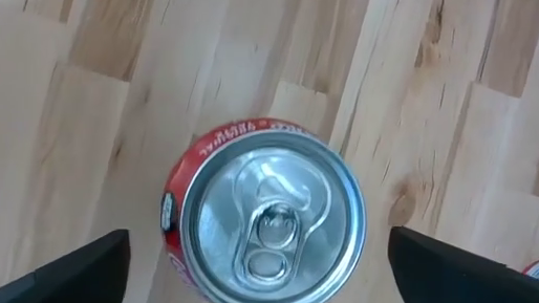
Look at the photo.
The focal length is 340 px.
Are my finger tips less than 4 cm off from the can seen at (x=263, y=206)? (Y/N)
Y

